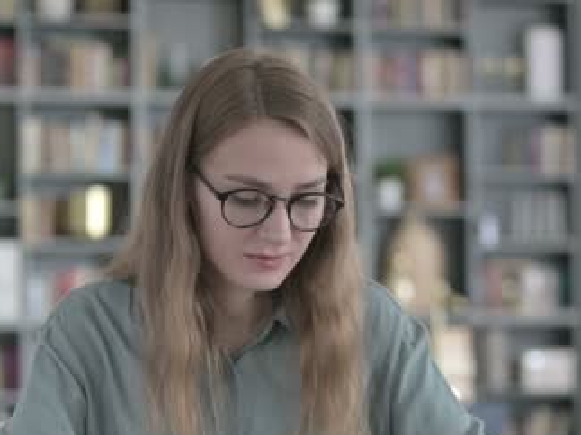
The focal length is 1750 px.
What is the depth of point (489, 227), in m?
8.281
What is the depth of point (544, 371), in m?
8.297
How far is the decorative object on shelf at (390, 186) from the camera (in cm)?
816.4
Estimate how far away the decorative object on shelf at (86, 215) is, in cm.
780.9
